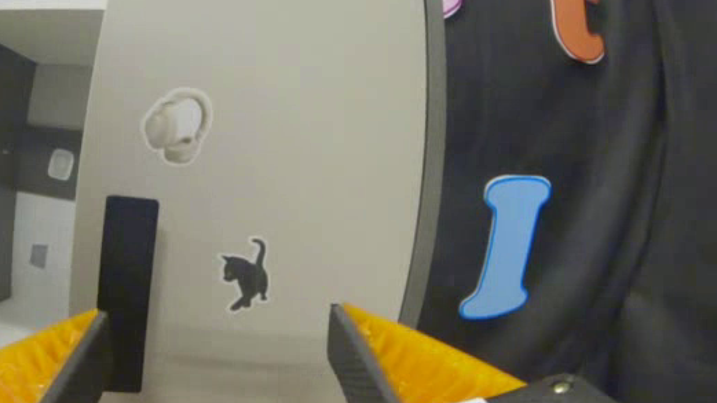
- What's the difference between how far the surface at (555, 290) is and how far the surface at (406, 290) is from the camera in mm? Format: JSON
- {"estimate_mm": 544}
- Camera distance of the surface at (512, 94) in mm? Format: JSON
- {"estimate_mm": 803}
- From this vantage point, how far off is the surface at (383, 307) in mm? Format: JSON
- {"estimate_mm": 351}
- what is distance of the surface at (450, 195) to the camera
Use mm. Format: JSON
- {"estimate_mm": 810}
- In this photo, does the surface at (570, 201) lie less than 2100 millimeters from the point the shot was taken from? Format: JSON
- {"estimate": true}
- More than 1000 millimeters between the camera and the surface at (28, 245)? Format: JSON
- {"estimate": false}
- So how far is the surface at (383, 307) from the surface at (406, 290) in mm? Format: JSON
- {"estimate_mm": 28}
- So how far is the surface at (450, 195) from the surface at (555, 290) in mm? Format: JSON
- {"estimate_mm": 382}
